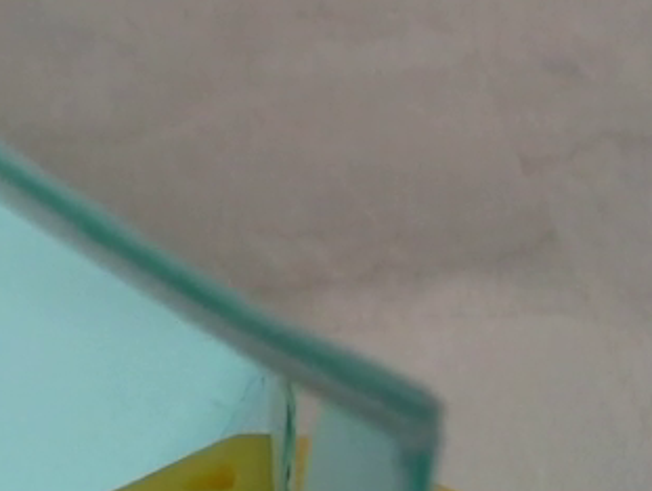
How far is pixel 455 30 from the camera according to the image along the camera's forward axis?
0.26 meters

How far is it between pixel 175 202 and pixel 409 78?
0.264 feet

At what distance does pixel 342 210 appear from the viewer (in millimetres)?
241

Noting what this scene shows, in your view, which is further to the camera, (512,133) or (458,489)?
(512,133)

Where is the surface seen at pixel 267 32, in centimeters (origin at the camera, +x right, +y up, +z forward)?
(-1.8, 6.6, 25.1)

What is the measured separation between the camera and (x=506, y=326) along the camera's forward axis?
23.8 centimetres

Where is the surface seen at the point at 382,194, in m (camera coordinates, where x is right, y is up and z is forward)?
(0.016, 0.015, 0.243)

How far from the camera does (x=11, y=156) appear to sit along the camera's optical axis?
0.23m

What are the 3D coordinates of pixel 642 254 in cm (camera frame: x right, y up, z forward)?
(9.1, -0.2, 24.4)

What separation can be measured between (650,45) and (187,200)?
0.495 feet

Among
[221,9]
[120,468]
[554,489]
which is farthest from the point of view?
[221,9]

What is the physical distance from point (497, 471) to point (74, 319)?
119 millimetres

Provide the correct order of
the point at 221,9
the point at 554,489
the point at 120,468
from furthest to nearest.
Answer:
the point at 221,9, the point at 554,489, the point at 120,468

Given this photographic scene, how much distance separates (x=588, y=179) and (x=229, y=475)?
19.1 cm

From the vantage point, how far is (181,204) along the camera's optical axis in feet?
0.78

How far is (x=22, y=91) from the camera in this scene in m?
0.24

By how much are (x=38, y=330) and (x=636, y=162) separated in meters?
0.18

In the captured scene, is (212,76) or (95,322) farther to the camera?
(212,76)

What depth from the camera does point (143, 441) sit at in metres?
0.21

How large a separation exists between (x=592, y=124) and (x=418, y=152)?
0.176 feet

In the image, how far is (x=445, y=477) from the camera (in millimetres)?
228

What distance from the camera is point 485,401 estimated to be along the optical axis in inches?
9.17

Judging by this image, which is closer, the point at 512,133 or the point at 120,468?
the point at 120,468
